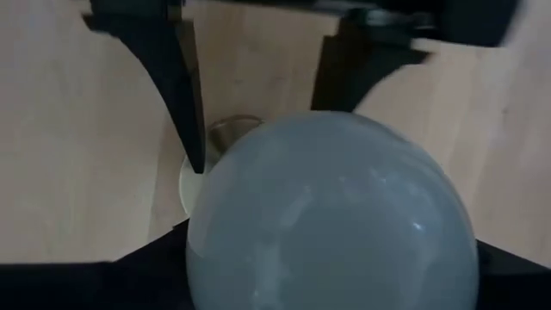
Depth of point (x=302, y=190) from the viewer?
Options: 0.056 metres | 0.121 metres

0.056 metres

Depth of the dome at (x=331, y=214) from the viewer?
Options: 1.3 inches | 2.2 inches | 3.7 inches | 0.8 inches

2.2 inches

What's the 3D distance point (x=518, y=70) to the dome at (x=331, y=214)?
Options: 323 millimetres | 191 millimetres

323 millimetres

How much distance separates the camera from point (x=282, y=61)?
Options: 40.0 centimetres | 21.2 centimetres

21.2 centimetres

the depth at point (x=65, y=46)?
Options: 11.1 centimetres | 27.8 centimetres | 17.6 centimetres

17.6 centimetres

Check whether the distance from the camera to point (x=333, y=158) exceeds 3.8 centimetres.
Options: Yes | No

Yes

